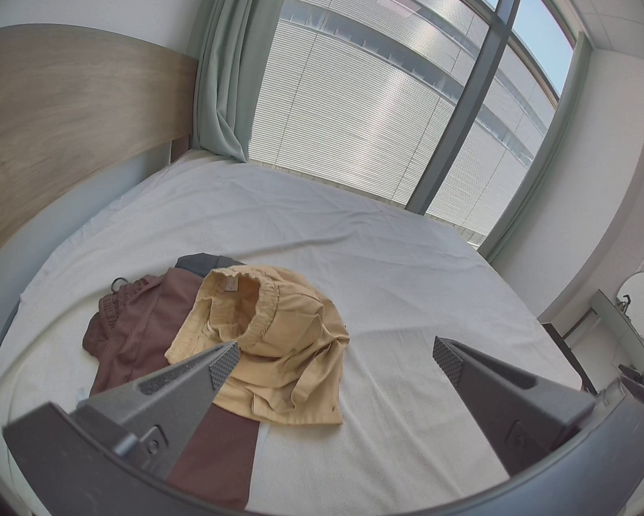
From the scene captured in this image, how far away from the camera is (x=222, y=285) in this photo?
1.185 ft

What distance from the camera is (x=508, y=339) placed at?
58.6cm

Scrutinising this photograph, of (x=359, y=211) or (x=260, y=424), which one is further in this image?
(x=359, y=211)

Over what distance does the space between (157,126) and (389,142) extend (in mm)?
1296

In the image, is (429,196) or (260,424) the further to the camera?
(429,196)

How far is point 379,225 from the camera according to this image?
3.276 ft

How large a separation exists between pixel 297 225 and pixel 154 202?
47.7 cm

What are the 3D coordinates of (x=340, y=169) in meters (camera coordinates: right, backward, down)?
(0.121, -1.282, -0.579)

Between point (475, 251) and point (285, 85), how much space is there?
64.59 inches

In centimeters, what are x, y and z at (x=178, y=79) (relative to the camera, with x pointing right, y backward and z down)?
(-63.3, -59.7, -74.4)

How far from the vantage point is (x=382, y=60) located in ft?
2.839

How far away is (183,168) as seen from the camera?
2.450 ft

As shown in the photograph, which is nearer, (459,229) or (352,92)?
(352,92)

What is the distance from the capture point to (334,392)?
311mm

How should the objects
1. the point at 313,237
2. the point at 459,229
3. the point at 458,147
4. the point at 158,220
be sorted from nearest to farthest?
1. the point at 158,220
2. the point at 313,237
3. the point at 458,147
4. the point at 459,229

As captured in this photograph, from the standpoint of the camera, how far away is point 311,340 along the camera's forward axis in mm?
329

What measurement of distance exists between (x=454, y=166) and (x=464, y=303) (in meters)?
1.130

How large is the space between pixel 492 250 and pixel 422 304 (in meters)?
1.772

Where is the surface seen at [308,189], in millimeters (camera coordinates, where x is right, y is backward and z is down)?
(-71, -1052, -358)

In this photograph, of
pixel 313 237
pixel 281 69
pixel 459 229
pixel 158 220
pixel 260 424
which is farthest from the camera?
pixel 459 229

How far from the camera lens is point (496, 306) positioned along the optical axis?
75.2 centimetres

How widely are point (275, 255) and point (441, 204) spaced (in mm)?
1474

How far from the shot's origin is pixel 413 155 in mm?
1298
